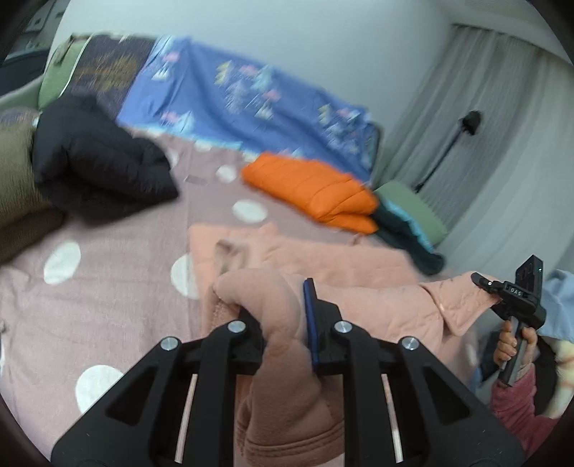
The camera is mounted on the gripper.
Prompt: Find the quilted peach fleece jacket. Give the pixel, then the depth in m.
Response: (323, 259), 0.307 m

